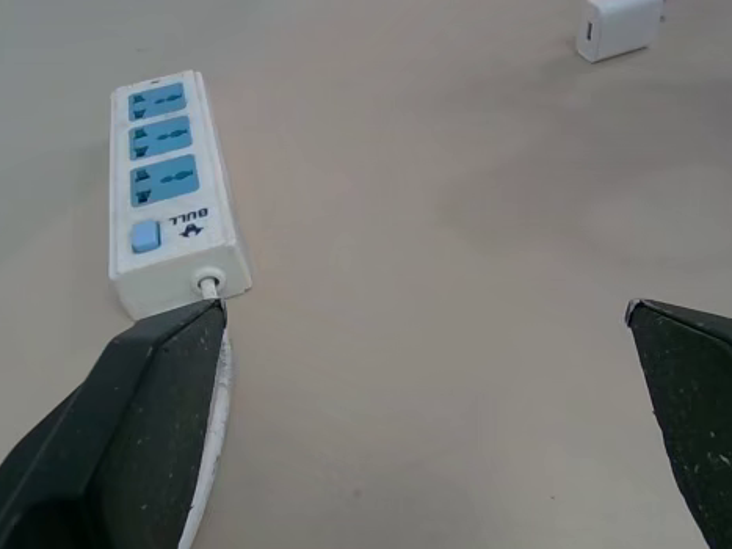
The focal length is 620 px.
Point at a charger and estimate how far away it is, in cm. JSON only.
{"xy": [621, 21], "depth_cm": 36.2}
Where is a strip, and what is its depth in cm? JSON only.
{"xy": [170, 187], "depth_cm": 27.2}
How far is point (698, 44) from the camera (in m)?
0.38
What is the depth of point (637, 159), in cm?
31.1
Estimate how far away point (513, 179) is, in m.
0.31
